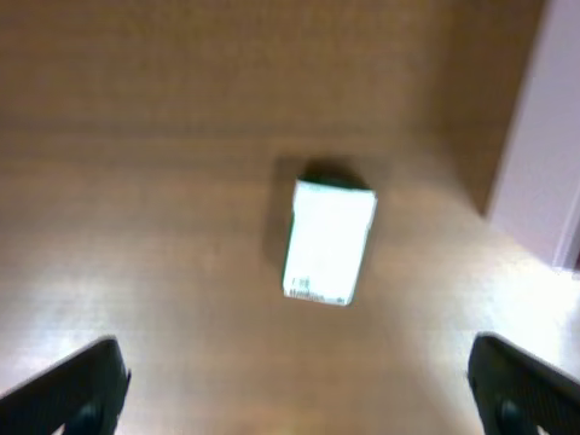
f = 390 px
between pixel <317, 115> and pixel <44, 309> which is further from camera
Use a full sentence.
From the camera's viewpoint, the farther of pixel <317, 115> and pixel <44, 309> is pixel <44, 309>.
How long would a straight line from pixel <44, 309> to pixel <295, 93> be? Give it in centimeters. Round it. Use a full sentence.
The 3D distance between pixel <44, 309> and pixel <295, 93> comes to 29 cm.
Compare the depth of pixel <335, 259> and pixel <563, 163>. Which is farther? Use a full sentence.
Checking pixel <335, 259> against pixel <563, 163>, the farther from the camera turns out to be pixel <335, 259>.
distance from camera to pixel <134, 82>? Give it in centimeters. Round it. Use a full sentence.
Seen from the camera, pixel <134, 82> lies at a depth of 29 cm.
Depth estimate for pixel <295, 93>, please. Give it in centimeters. Round it. Use a full sentence.
Relative to the camera, pixel <295, 93> sits at a depth of 28 cm.
What's the range from the camera to pixel <412, 80>? Give it in centimeters. Round it. Use a full sentence.
Pixel <412, 80> appears at a camera distance of 28 cm.
